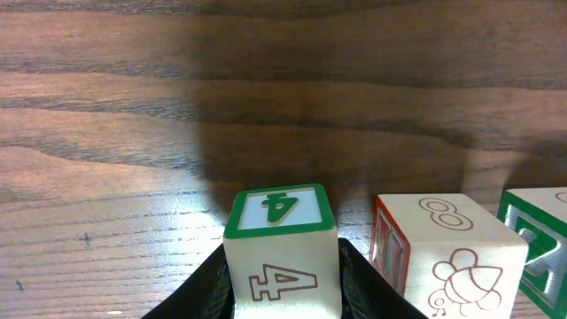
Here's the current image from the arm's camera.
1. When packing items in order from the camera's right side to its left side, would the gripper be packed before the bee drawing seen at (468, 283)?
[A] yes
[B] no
B
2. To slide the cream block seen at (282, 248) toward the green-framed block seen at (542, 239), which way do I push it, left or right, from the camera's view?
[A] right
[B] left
A
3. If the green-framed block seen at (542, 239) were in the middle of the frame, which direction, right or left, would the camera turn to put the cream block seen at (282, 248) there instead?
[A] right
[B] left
B
